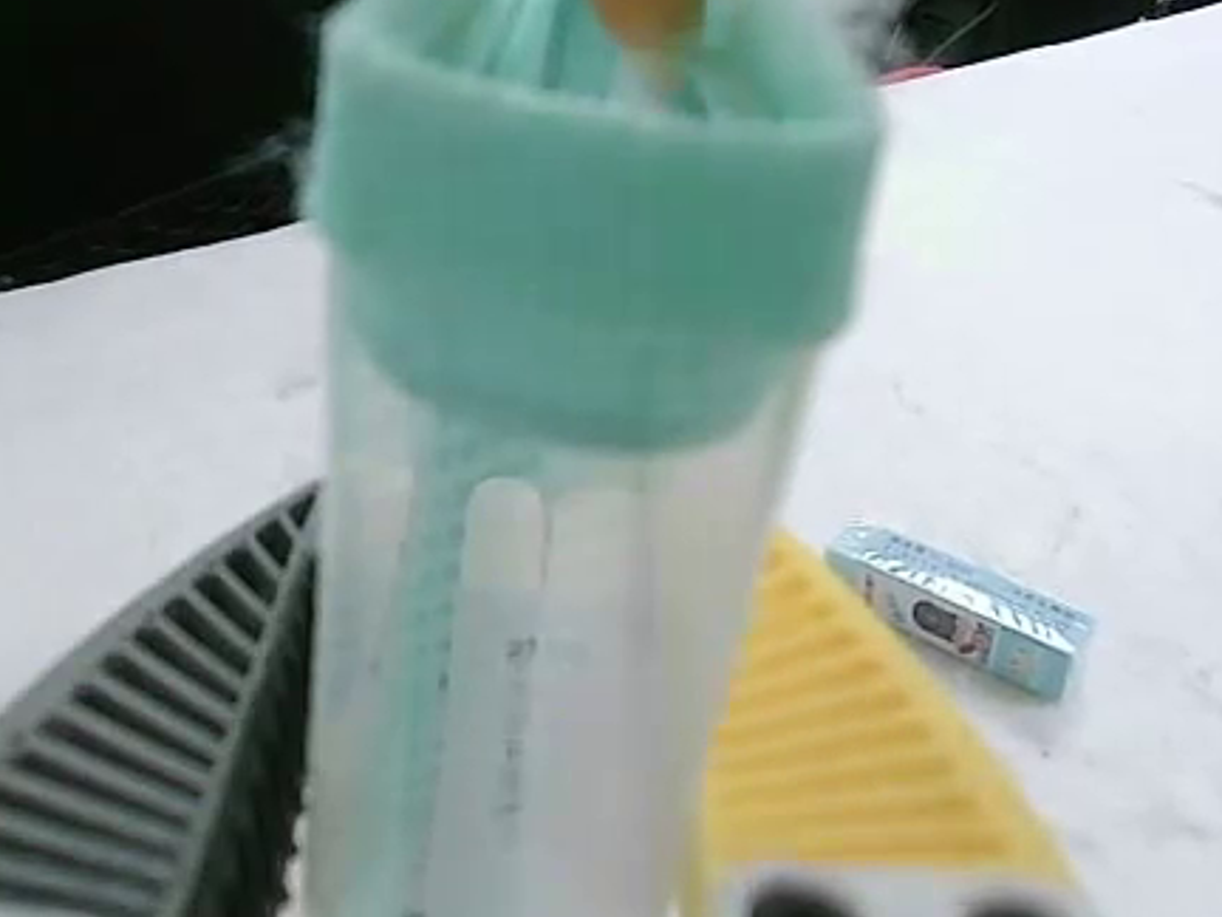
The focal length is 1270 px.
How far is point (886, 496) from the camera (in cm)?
35.2
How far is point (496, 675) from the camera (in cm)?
9.2
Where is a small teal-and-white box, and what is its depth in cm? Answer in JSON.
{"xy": [954, 604], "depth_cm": 29.7}
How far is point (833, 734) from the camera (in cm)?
9.8
